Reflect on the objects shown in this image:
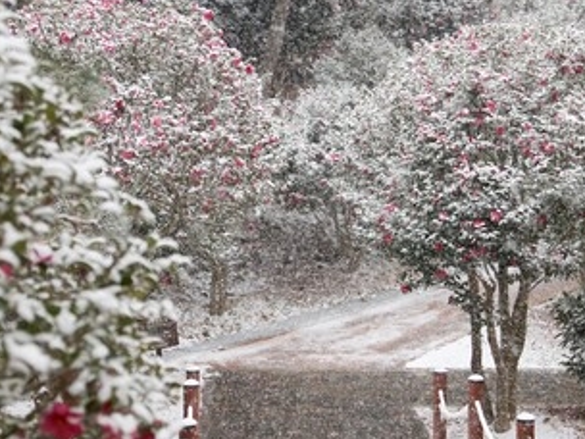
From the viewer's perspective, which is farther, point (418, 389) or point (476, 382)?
point (418, 389)

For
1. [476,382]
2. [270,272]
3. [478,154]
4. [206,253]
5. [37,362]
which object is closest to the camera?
[37,362]

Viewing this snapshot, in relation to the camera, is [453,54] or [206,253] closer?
[453,54]

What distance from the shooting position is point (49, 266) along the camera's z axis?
9.68ft

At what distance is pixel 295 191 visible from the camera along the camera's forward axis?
17431 mm

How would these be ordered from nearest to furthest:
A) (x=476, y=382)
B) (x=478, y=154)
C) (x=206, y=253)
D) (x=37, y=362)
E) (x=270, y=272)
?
(x=37, y=362) → (x=476, y=382) → (x=478, y=154) → (x=206, y=253) → (x=270, y=272)

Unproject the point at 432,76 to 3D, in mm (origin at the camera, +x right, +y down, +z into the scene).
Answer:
(1498, -1539, 10346)

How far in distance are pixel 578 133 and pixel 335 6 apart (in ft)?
46.0

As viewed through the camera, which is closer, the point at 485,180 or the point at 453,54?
the point at 485,180

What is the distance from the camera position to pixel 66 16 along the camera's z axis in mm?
12353

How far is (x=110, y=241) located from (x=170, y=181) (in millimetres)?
9029

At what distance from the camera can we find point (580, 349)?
1059 centimetres

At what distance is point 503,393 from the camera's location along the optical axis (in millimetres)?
10041

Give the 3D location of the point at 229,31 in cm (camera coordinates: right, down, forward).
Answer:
(-141, -424, 2203)

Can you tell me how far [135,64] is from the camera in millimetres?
12709

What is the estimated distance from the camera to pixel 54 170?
2.75 meters

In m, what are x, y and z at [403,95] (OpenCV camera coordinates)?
(1.24, -1.39, 10.84)

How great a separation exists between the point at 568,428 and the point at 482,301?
1.77m

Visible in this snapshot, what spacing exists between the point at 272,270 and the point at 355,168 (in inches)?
164

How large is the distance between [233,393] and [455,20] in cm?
1345

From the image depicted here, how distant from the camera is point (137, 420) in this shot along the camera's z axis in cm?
294

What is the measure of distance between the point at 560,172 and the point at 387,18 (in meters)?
14.6

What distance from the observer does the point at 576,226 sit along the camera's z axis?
902 cm
